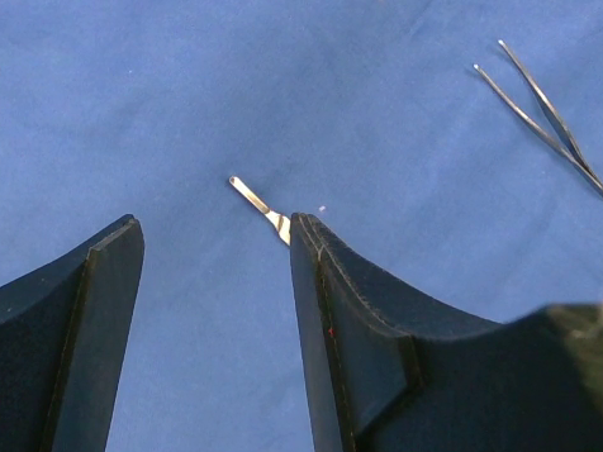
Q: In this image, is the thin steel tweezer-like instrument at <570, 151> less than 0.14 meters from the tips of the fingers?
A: no
